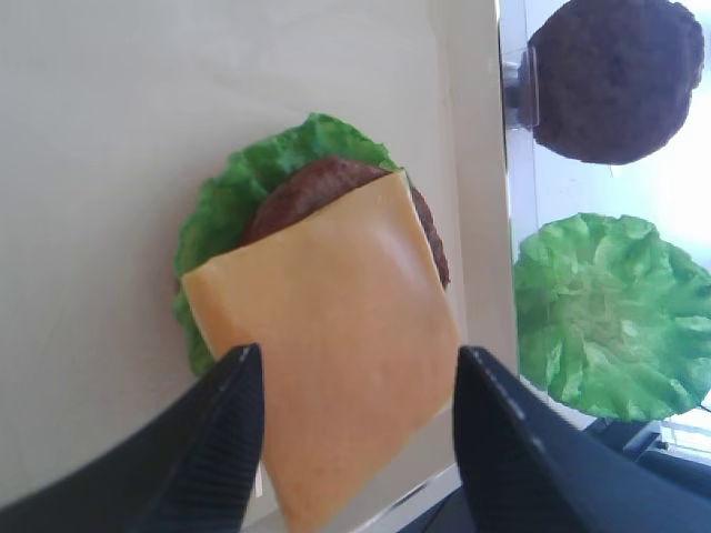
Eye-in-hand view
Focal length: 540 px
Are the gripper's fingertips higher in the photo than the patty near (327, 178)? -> no
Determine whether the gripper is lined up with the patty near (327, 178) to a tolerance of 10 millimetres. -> no
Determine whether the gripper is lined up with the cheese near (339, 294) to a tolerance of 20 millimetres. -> yes
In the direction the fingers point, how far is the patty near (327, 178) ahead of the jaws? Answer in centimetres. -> 6.2 centimetres
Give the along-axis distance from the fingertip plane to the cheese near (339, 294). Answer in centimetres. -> 4.2 centimetres
